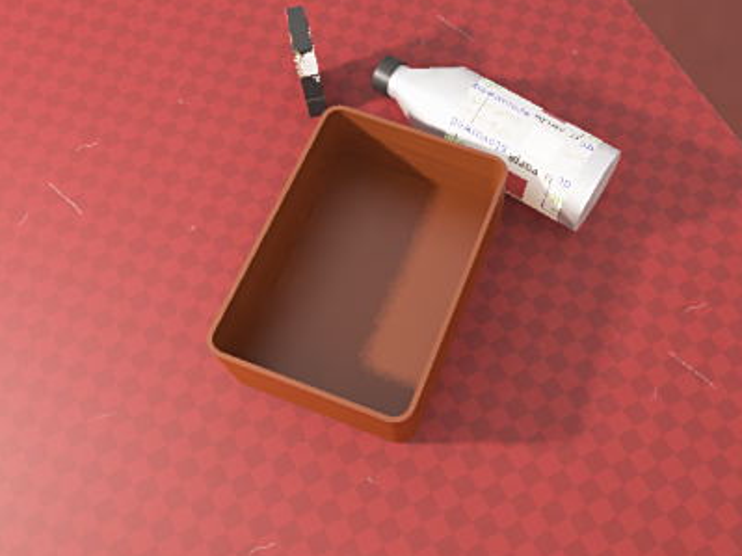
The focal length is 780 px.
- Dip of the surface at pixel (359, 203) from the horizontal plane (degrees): 0
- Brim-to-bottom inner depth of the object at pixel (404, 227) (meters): 0.065
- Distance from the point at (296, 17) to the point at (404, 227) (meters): 0.173
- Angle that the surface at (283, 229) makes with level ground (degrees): 90
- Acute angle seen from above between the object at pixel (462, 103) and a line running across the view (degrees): 35
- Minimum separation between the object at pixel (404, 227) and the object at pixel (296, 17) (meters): 0.041
